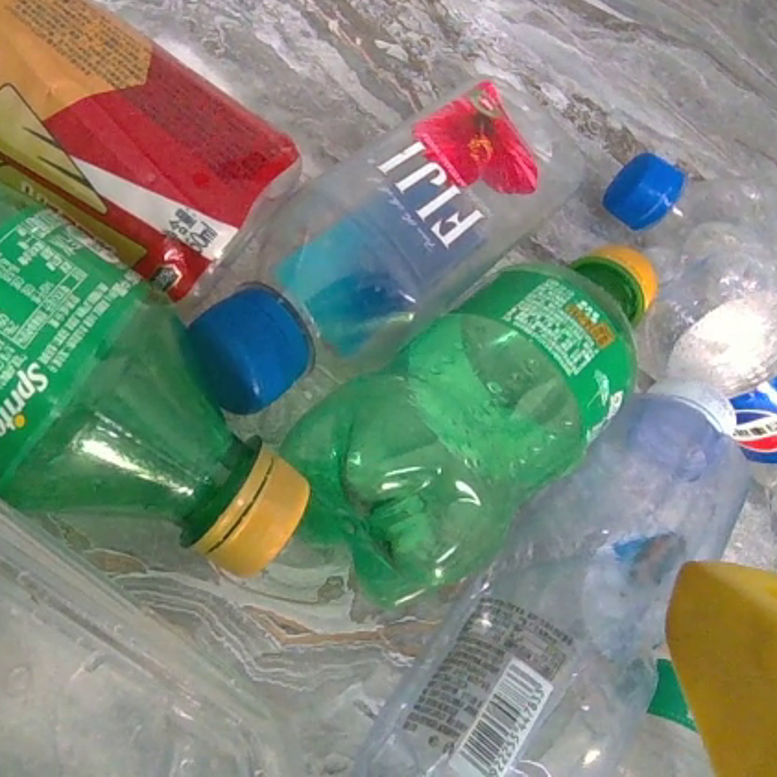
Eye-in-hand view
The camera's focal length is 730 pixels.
Question: which way does the orange-red bottle at 89,120 need to move to get to the Fiji bottle at 403,231? left or right?
A) right B) left
Answer: A)

Question: In image coordinates, must the smaller green bottle at 467,427 move up or down to reach the orange-red bottle at 89,120?
A) down B) up
Answer: B)

Question: To reach the smaller green bottle at 467,427, does the orange-red bottle at 89,120 need to go left or right, judging by the image?
A) right B) left
Answer: A)

Question: can you tell me if the smaller green bottle at 467,427 is down or up from the Fiji bottle at 403,231 in the picture?
A) up B) down
Answer: B)

